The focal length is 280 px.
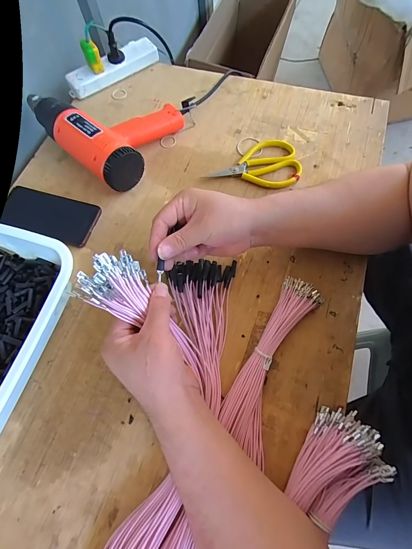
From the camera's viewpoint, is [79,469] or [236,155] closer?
[79,469]

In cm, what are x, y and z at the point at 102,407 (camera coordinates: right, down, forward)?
(-13.1, 16.8, 35.7)

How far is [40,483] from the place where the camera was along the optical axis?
1.072 feet

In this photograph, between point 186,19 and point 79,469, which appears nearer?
point 79,469

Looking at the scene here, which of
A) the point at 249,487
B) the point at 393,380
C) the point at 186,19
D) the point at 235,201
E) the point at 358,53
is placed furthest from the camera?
the point at 358,53

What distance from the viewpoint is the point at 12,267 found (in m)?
0.408

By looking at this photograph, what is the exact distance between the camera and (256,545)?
224 mm

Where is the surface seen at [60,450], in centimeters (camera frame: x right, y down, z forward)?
(-17.5, 21.2, 34.0)

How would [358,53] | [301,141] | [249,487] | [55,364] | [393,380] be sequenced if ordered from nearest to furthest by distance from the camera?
[249,487] < [55,364] < [393,380] < [301,141] < [358,53]

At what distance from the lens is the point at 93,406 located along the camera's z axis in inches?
14.09

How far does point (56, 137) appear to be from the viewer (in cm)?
46.3

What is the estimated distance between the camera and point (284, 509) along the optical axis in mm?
262

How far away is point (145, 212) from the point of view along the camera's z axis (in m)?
0.463

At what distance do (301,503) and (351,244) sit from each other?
31.1 cm

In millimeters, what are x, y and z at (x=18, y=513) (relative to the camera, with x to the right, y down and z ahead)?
(-212, 270, 318)

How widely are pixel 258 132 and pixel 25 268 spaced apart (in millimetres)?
453

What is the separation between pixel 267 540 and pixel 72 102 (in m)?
0.737

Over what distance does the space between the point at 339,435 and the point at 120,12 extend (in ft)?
3.368

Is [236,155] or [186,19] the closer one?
[236,155]

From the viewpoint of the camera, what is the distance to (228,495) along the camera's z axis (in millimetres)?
242

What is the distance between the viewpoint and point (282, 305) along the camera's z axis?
373 mm

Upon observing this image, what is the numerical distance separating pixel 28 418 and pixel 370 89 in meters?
1.635

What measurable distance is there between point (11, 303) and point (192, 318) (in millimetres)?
243
